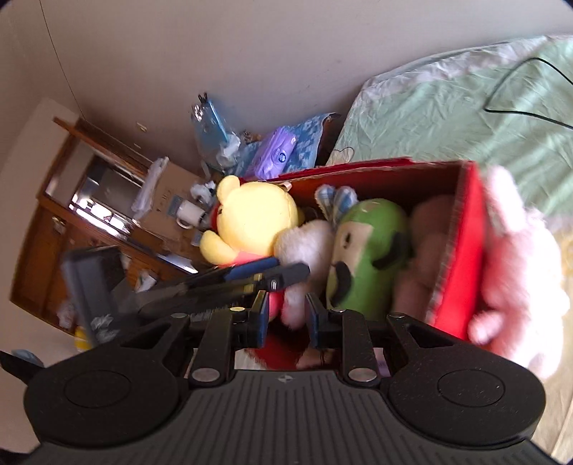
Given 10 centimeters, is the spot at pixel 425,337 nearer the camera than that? Yes
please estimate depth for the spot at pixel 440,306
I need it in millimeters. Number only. 122
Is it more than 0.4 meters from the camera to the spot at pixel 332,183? No
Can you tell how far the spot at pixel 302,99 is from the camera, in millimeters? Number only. 724
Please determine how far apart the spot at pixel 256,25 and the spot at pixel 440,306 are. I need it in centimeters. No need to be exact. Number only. 69
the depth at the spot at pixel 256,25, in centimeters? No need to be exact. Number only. 51
